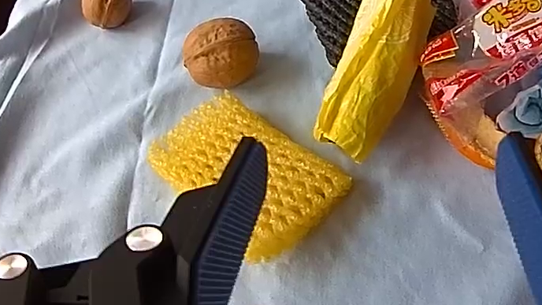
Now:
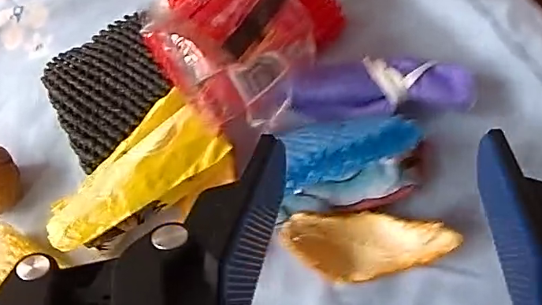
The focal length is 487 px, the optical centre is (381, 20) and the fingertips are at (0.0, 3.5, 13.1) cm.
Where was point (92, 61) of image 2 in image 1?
out of view
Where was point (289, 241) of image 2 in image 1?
[539, 150]
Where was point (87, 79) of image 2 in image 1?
out of view
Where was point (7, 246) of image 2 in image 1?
[232, 114]
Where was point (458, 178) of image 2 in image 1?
out of view
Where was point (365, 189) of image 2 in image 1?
out of view
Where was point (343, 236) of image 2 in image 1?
out of view
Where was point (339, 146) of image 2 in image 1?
out of view
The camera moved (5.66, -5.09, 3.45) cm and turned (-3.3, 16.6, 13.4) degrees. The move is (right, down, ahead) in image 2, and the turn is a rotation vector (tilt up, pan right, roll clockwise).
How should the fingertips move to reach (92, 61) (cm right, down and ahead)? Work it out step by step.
Same point in image 1: out of view, so can't triangulate
Estimated depth: about 23.7 cm
Right of the camera: about -16.1 cm
Down from the camera: about 2.3 cm
Offset = (right, down, depth) - fingertips = (-16.1, 2.3, 23.7) - (0.0, 3.5, 13.1) = (-16.1, -1.2, 10.6) cm
If I closed now, would that point be between the fingertips? no
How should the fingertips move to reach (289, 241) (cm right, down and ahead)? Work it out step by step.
Same point in image 1: (539, 150)
Lens distortion: too large to triangulate
Estimated depth: about 17.7 cm
Right of the camera: about -3.6 cm
Down from the camera: about 8.8 cm
Offset = (right, down, depth) - fingertips = (-3.6, 8.8, 17.7) - (0.0, 3.5, 13.1) = (-3.6, 5.3, 4.6) cm
If I closed now, would that point be between the fingertips? no
